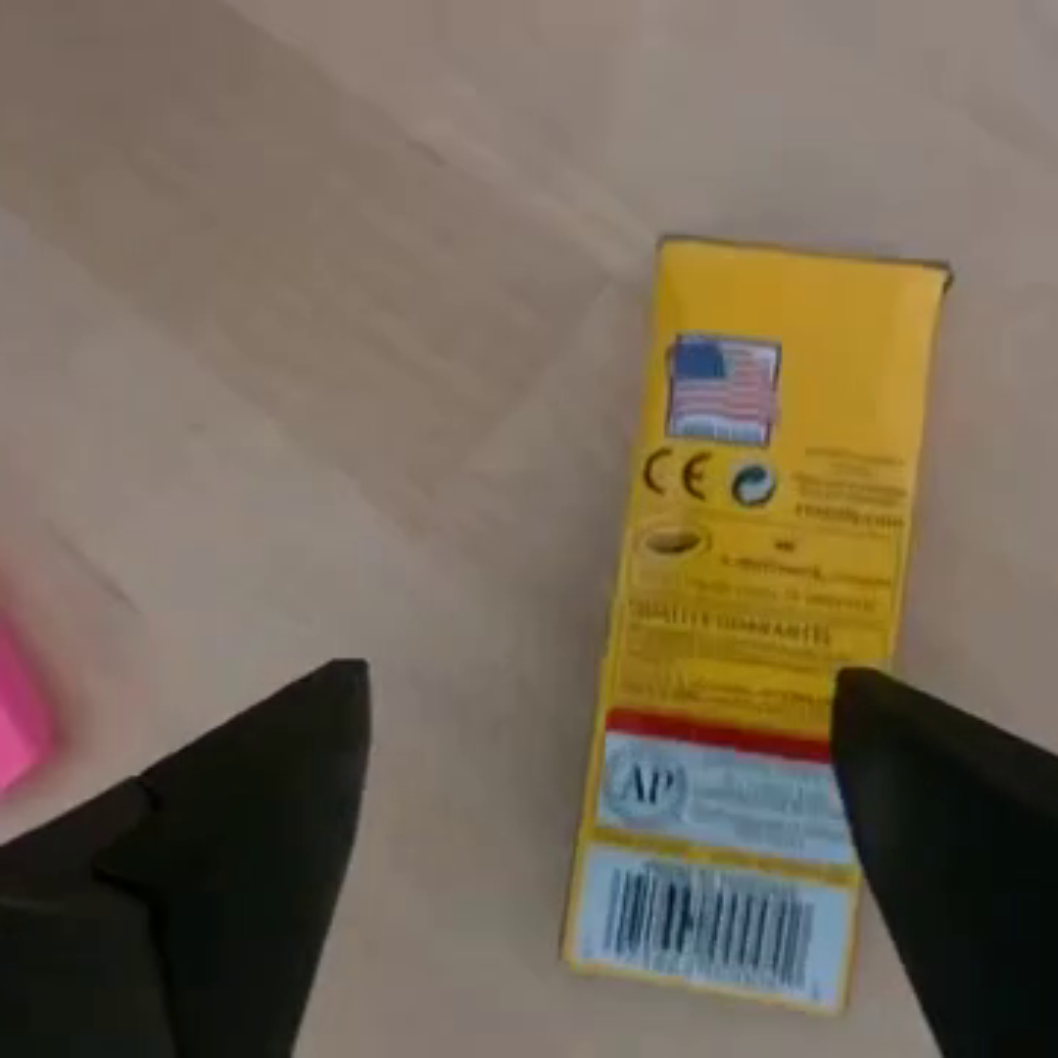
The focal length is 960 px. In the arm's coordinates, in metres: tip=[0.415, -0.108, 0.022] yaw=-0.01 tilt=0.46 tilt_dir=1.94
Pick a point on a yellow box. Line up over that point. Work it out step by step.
Yellow box: pixel (756, 601)
Spot straight below the gripper: (608, 694)
Error right in the image ~ 0.020 m
Error up in the image ~ 0.012 m
Image right, in the arm's axes = (cos(yaw), sin(yaw)) = (cos(-0.01), sin(-0.01)) = (1.000, -0.010)
Image up, in the arm's axes = (-sin(yaw), cos(yaw)) = (0.010, 1.000)
Move = error right * image right + error up * image up = 0.020 * (1.000, -0.010) + 0.012 * (0.010, 1.000) = (0.020, 0.012) m
Goal = tip + move = (0.415, -0.108) + (0.020, 0.012) = (0.435, -0.096) m
Distance to move = sqrt(0.020**2 + 0.012**2) = 0.023 m
Already lined up (within 0.02 m)? 0.023 >= 0.02, so no
